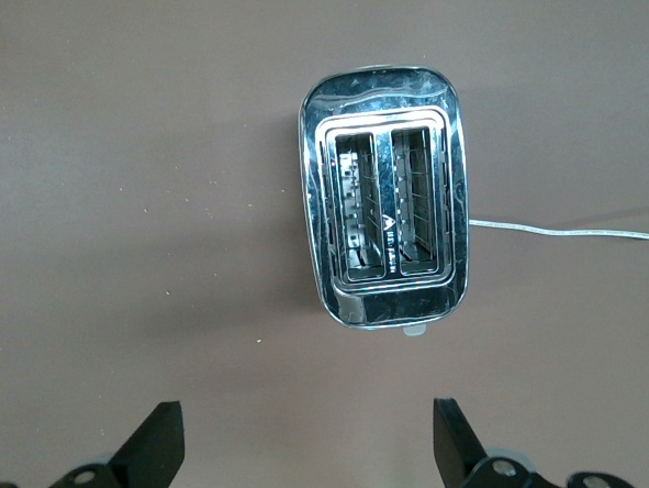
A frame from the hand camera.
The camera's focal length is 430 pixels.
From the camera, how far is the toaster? About 16 inches.
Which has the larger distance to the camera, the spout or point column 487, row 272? The camera can't see the spout from here.
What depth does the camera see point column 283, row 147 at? Close to 22 inches.
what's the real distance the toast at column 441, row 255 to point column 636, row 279 I can't tell, because I don't see any toast.
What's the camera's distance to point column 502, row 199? 23 inches, roughly.
